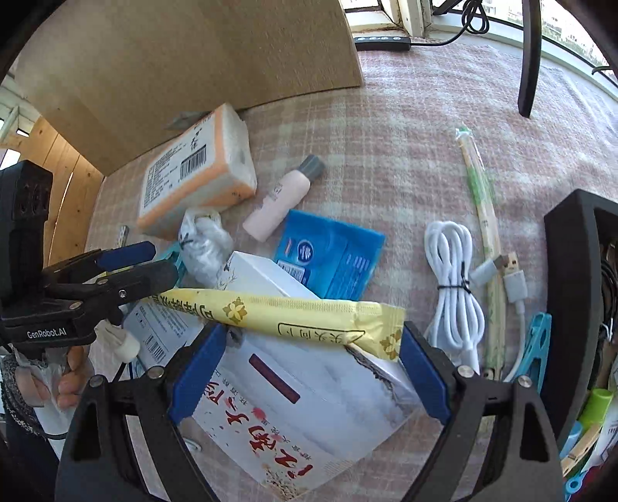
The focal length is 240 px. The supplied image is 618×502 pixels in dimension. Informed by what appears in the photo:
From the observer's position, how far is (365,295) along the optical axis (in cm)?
16.4

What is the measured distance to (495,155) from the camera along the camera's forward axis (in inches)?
5.62

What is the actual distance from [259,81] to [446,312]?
0.279 metres

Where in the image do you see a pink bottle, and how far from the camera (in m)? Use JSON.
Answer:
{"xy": [281, 197], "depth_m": 0.191}

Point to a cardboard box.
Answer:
[174,58]

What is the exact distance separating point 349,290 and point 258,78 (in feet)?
0.764

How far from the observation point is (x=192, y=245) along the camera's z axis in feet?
0.613

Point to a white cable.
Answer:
(456, 278)

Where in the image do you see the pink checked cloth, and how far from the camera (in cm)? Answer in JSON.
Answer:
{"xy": [406, 135], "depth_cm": 17.6}

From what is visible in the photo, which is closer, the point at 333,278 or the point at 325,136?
the point at 333,278

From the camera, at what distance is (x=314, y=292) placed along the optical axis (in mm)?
171

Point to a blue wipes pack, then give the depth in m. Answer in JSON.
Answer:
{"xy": [331, 254], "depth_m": 0.172}

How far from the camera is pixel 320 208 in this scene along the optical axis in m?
0.190

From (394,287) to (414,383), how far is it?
0.260 ft

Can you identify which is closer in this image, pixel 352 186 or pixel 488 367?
pixel 488 367

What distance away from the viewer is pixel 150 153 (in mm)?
341

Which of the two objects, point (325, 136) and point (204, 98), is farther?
point (204, 98)

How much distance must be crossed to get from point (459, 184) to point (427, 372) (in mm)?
145

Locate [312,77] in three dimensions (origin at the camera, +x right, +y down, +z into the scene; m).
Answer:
(0.002, -0.177, 0.184)

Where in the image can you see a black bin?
(571, 247)

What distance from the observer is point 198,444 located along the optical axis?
0.607ft

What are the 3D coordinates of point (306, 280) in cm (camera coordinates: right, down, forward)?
(-0.2, 1.7, 17.6)

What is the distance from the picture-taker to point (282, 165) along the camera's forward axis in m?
0.214
